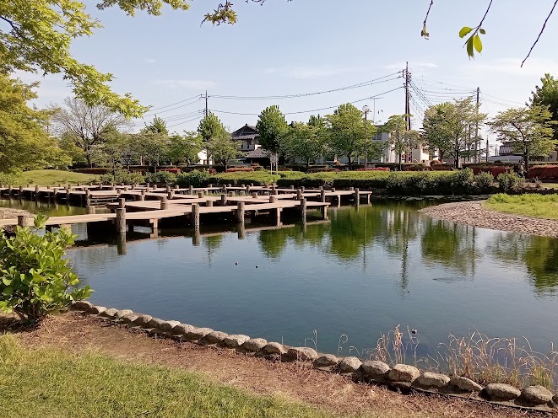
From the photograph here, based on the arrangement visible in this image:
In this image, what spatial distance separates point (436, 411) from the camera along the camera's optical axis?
4546 mm

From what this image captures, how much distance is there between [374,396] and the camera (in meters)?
4.89

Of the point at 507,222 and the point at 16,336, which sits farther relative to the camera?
the point at 507,222

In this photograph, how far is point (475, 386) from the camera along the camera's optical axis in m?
4.91

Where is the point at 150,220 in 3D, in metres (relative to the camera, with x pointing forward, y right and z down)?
(19.85, -5.61, 0.50)

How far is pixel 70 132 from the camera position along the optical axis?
60.5m

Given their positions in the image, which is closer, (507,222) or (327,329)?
(327,329)

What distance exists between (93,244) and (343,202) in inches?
775

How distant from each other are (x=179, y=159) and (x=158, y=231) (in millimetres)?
43756

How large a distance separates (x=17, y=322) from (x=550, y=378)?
303 inches

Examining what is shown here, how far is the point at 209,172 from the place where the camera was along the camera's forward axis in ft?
173

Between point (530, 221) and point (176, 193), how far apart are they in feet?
73.9

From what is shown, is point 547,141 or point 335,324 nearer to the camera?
point 335,324

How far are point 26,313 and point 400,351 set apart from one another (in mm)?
5791

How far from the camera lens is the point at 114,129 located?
6089cm

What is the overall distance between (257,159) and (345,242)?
57755 mm

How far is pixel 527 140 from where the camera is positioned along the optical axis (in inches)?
1528

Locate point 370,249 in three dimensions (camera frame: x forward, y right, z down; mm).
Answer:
(16243, 3345, 1498)

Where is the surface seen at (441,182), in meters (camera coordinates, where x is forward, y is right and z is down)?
(35.81, 13.24, -2.16)

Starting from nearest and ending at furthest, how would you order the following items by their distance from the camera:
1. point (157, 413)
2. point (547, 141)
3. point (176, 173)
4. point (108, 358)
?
point (157, 413)
point (108, 358)
point (547, 141)
point (176, 173)

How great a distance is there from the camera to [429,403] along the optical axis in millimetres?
4761

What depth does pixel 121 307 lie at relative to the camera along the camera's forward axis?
32.2 ft

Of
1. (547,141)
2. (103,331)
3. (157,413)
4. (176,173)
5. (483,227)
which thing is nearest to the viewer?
(157,413)
